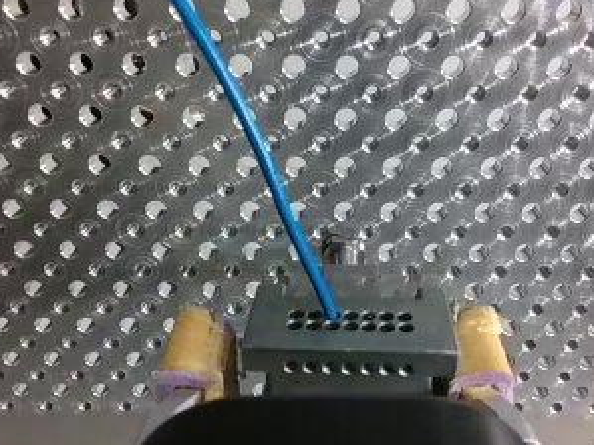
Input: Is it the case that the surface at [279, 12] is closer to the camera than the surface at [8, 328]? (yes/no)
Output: Yes
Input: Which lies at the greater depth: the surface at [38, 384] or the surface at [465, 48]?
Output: the surface at [38, 384]
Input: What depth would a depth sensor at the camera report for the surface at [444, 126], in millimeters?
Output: I'd say 240 millimetres.
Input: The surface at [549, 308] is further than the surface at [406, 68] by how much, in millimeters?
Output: Around 45 millimetres deeper.
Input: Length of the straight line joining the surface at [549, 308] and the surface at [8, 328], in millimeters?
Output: My estimate is 253 millimetres.
